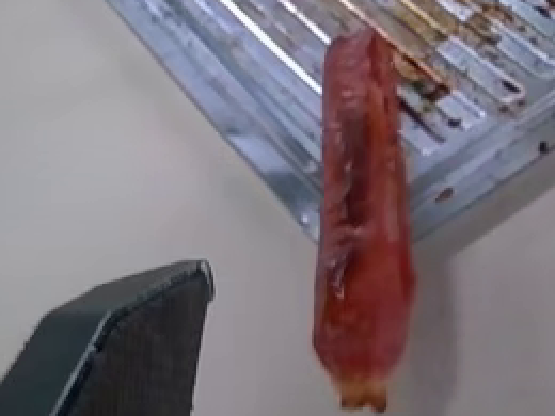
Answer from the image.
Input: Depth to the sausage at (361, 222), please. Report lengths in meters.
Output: 0.165m
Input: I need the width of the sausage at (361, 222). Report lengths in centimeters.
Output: 1.8cm
